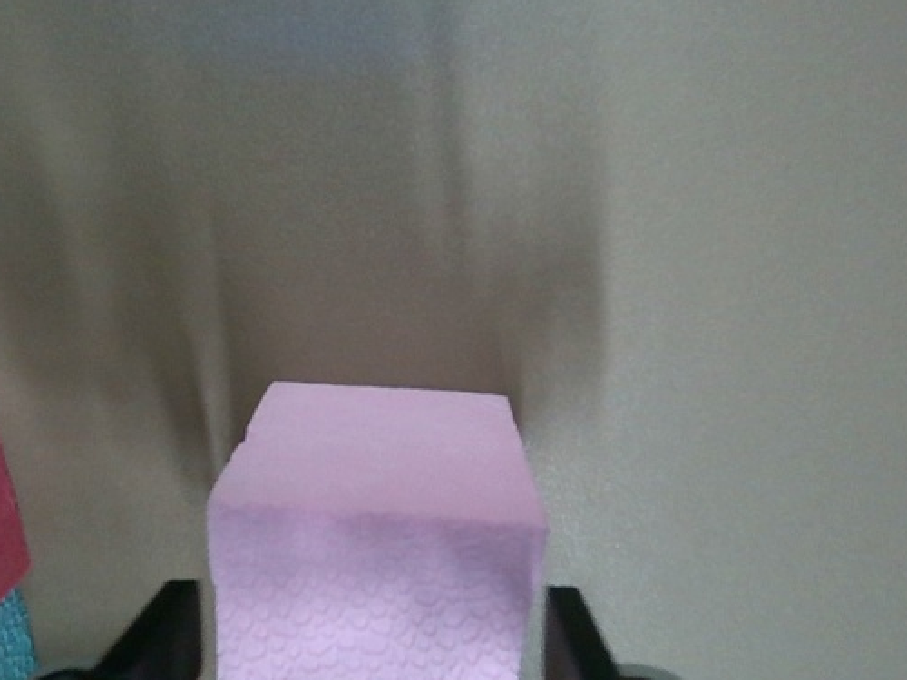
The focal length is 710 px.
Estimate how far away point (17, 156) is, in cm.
16.1
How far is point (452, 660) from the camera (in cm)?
12.7
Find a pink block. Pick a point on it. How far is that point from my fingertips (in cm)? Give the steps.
Where the fingertips would meet: at (373, 632), depth ≈ 16.4 cm
Pink block: at (374, 577), depth ≈ 12.2 cm
Ahead = object depth − fingertip depth = 12.2 − 16.4 = -4.2 cm
Right of the fingertips ≈ 0.3 cm
Down from the fingertips ≈ -2.6 cm
Total distance = √(ahead² + right² + down²) = √((-4.2)² + 0.3² + (-2.6)²) = 4.9 cm
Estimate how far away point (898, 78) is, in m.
0.16
